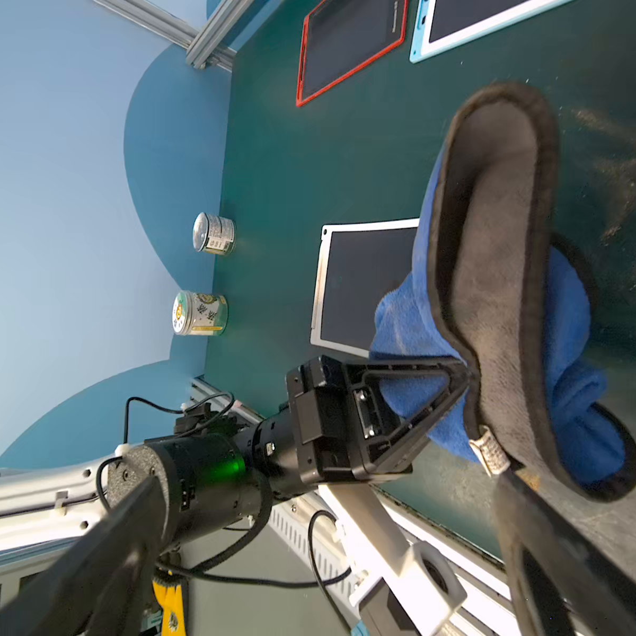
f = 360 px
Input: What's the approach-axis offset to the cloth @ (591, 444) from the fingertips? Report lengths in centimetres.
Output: around 7.0 centimetres
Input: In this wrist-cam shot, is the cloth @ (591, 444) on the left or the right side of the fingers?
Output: right
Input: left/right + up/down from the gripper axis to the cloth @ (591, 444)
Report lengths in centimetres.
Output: right: 13.7 centimetres and down: 5.6 centimetres
